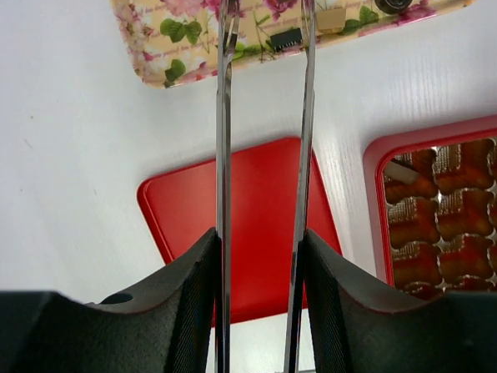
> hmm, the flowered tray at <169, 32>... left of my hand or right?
Left.
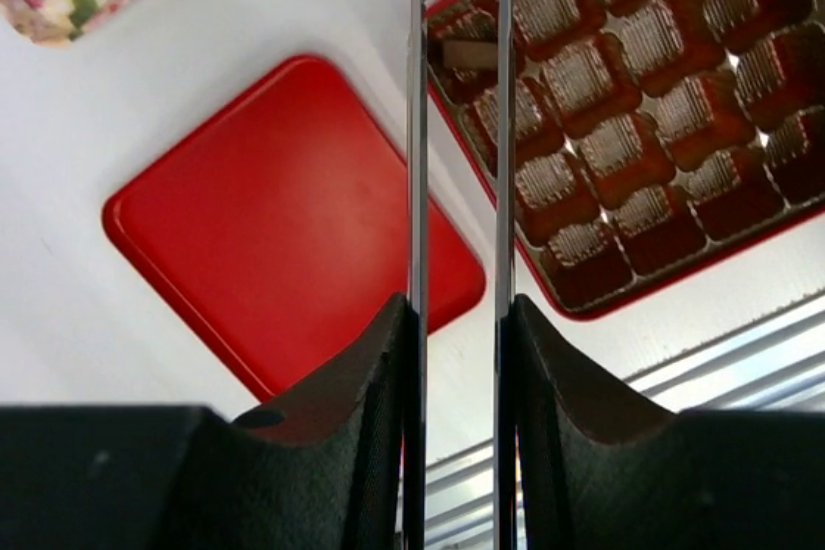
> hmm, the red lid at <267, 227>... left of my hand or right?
Left.
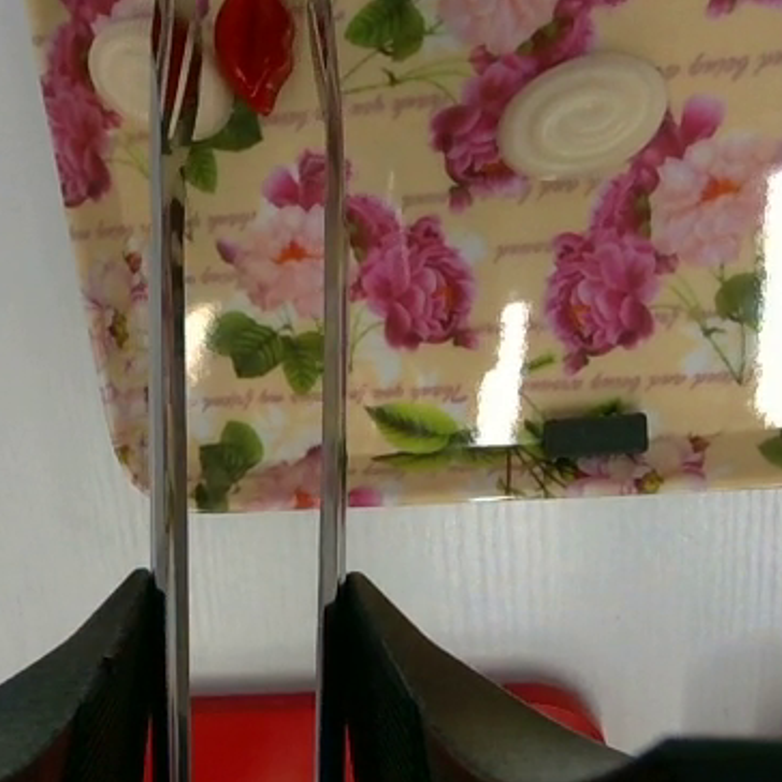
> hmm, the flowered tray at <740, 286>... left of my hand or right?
Right.
